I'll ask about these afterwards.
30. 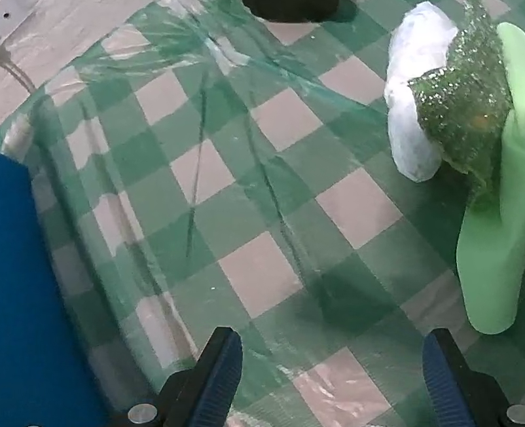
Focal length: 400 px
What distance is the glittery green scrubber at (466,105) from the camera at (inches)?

6.0

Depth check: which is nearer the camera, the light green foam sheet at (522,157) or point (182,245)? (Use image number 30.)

light green foam sheet at (522,157)

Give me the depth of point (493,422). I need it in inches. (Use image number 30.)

2.6

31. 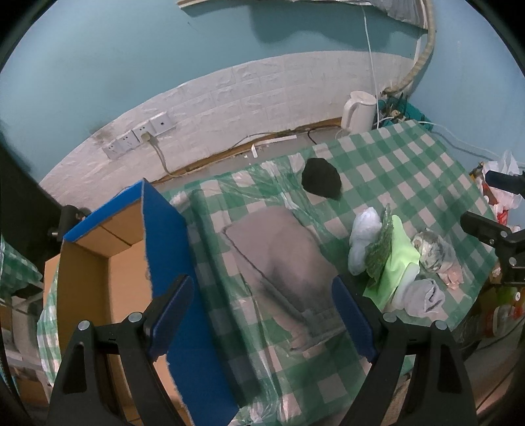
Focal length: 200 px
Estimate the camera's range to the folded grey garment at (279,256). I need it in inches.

9.5

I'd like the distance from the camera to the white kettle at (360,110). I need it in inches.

26.1

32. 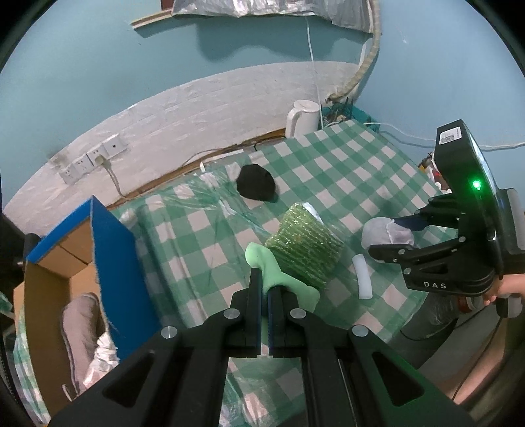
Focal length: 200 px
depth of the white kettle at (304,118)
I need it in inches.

30.3

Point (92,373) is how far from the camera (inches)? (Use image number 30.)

7.7

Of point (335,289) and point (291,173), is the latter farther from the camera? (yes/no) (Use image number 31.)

yes

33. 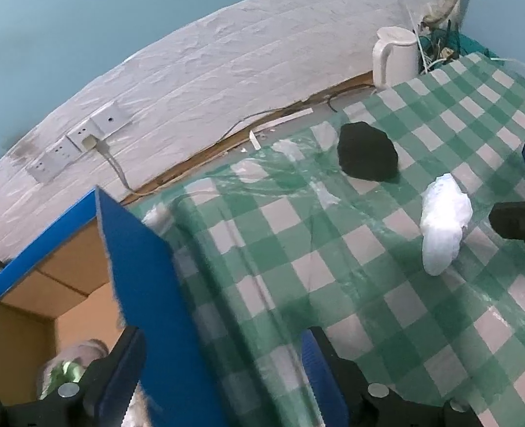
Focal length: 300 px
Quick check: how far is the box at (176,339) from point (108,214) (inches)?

4.3

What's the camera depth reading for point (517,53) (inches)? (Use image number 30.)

7.1

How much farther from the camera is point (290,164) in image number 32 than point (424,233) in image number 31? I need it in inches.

6.4

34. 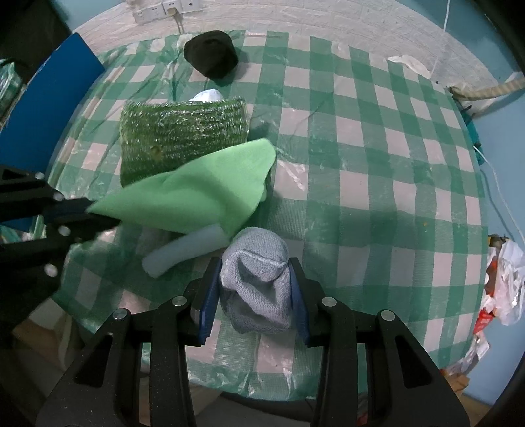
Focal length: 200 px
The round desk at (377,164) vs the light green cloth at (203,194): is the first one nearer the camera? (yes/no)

no

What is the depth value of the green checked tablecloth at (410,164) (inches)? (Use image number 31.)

13.0

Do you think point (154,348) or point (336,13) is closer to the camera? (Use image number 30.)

point (154,348)

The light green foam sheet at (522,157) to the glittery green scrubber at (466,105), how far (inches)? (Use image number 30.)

1.4

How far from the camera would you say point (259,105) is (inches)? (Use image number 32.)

32.7

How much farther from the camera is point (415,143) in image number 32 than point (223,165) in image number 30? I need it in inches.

22.1

